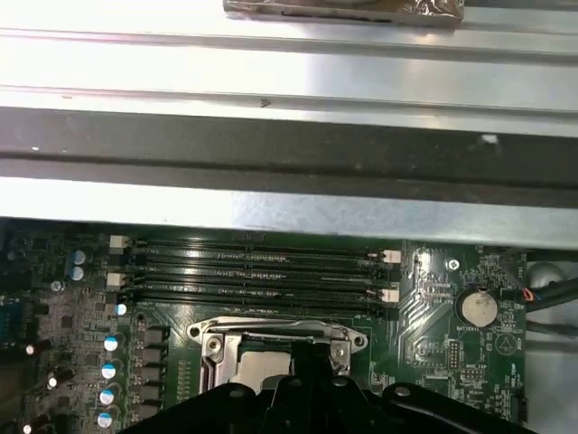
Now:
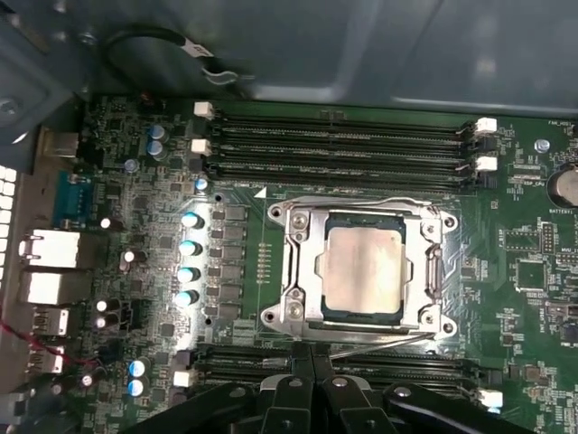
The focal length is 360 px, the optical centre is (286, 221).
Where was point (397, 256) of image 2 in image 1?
hidden
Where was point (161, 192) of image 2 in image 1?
[86, 311]
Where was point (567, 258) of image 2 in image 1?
[471, 373]
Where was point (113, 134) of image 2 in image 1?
[40, 253]
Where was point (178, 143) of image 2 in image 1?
[102, 263]
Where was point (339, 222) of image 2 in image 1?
[251, 346]
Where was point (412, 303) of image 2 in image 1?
hidden
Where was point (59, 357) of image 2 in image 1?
out of view
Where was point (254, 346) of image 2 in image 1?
out of view
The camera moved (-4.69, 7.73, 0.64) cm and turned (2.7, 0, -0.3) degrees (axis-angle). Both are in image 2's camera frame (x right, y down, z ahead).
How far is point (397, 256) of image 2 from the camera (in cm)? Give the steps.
Match in image 1: hidden, so can't triangulate
Depth by eye ≈ 18.4 cm
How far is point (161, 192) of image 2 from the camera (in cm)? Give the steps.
Match in image 1: (86, 311)
Lens distortion: small
Corrected for the turn = (86, 311) rotated by (-2.7, 0, 0.3) degrees = (83, 328)
Disparity in y = 328 − 192 = 136 px
Pixels from centre = 328 − 221 = 107 px
Depth = (focal length × move down − pixels from centre × move ahead) ÷ disparity = (360 × 7.73 − 107 × 0.64) ÷ 136 = (2782.8 − 68.48) ÷ 136 = 2714.32 ÷ 136 = 20.0 cm
